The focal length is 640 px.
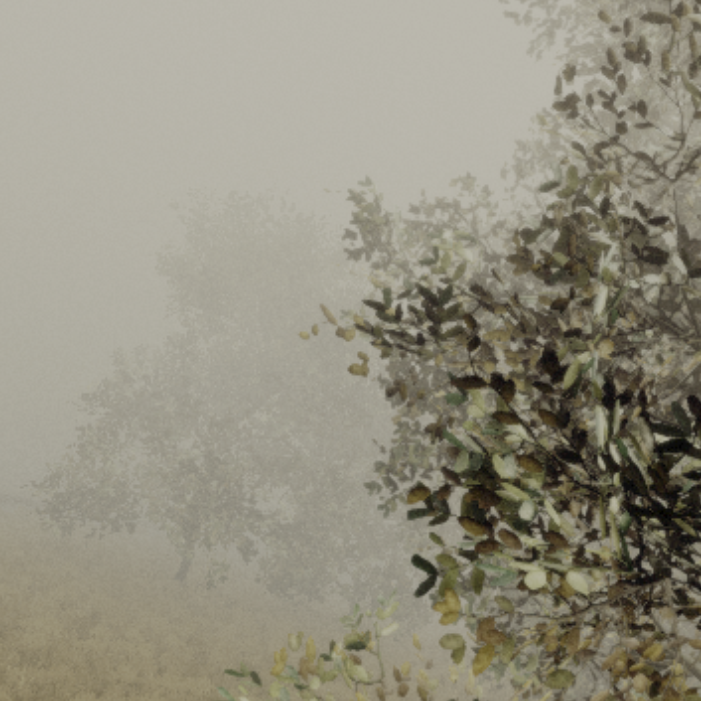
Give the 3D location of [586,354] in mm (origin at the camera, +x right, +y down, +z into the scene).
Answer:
(931, -1, 2466)

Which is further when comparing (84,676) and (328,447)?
(328,447)

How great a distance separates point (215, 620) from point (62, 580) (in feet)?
16.0

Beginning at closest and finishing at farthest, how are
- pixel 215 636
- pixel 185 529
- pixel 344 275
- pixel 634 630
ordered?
pixel 634 630 < pixel 215 636 < pixel 185 529 < pixel 344 275

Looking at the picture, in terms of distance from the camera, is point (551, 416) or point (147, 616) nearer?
point (551, 416)

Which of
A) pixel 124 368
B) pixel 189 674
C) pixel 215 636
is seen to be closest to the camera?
pixel 189 674

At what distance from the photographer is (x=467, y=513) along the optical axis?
340cm

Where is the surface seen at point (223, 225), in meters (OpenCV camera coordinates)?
(-5.64, -5.82, 28.39)

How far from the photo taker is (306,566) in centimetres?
2789

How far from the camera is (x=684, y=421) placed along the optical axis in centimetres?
281

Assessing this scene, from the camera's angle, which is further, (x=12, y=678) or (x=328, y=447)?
(x=328, y=447)

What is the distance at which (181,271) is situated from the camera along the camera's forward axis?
27.8m

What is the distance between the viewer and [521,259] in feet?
12.2

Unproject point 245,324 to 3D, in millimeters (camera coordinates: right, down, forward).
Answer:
(-5309, -1590, 33092)

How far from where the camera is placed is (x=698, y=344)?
4.18m

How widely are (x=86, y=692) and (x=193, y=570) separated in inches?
913

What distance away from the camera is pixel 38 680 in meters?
11.7

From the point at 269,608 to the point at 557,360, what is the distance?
29620 millimetres

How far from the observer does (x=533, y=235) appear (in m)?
3.56

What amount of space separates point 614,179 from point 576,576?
2.05 metres

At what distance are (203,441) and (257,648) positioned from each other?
29.1 ft

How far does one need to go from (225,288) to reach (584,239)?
24.0 m

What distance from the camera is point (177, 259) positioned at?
95.1 ft
